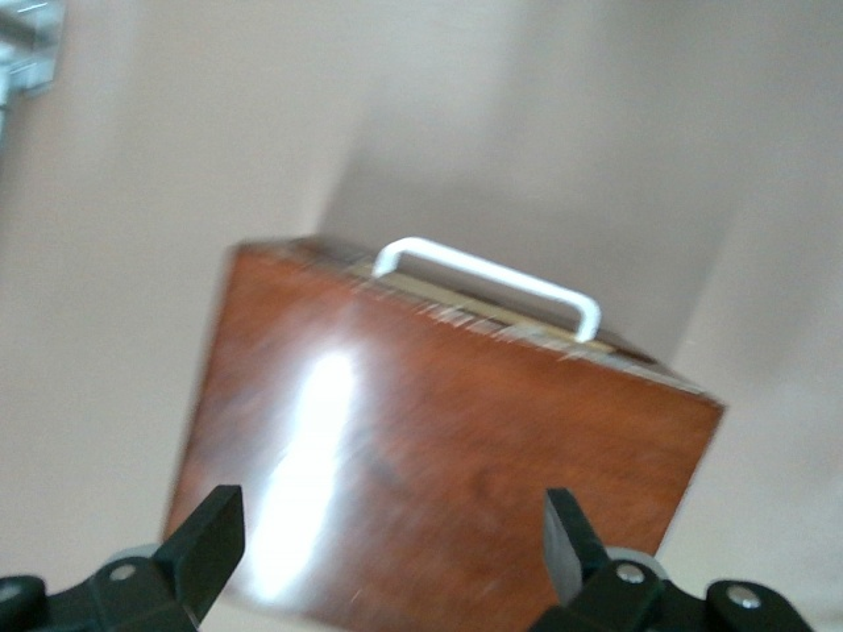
What's the vertical misalignment between the gripper heading and the white handle, seen in the wrist cam?
a) 10 centimeters down
b) 10 centimeters up
=> b)
Quick one: depth of the white handle?
a) 38 centimeters
b) 25 centimeters
=> a)
Tell me the sideways offset of the white handle relative to the end effector. [cm] No need to be exact.
=> 1 centimeter right
